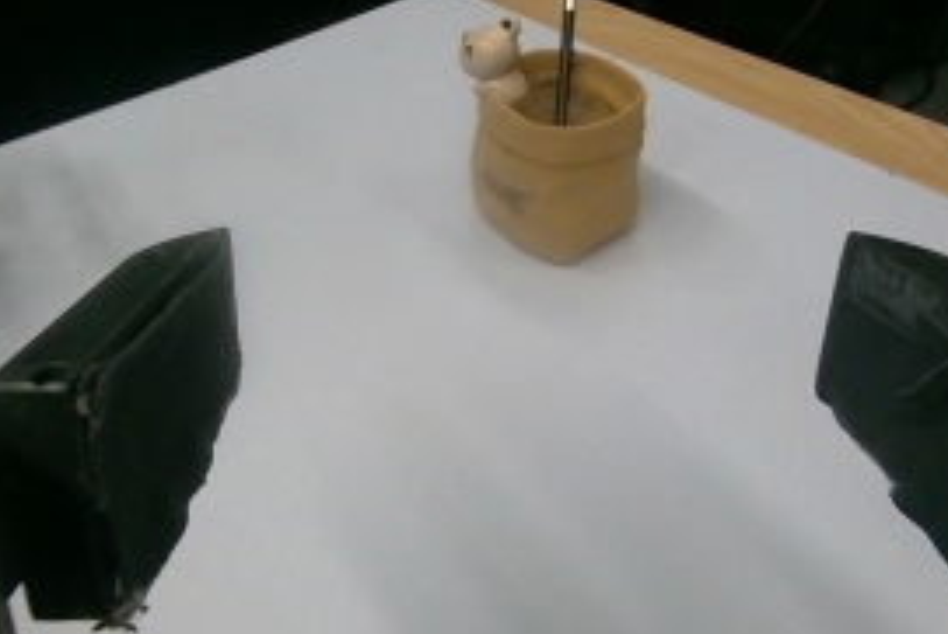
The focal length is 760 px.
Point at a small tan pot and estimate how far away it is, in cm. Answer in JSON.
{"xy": [557, 155], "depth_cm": 32.3}
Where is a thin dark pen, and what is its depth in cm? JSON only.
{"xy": [568, 1], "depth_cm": 35.7}
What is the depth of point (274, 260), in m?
0.386
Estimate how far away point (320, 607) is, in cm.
24.6
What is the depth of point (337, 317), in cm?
35.0
